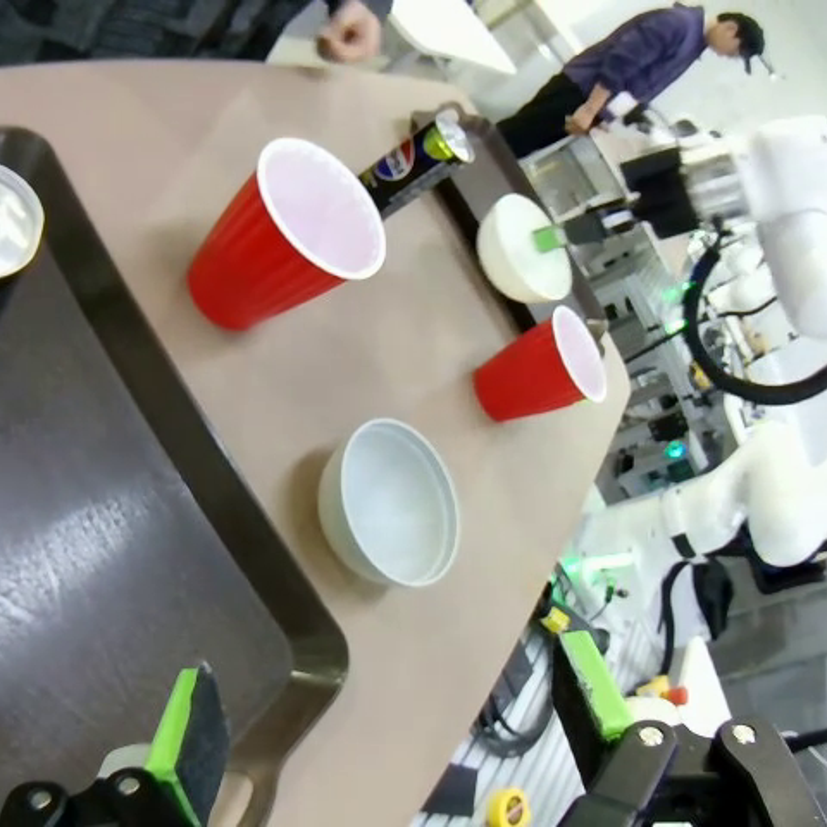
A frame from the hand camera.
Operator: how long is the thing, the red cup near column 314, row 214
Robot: It's about 4.7 inches long.
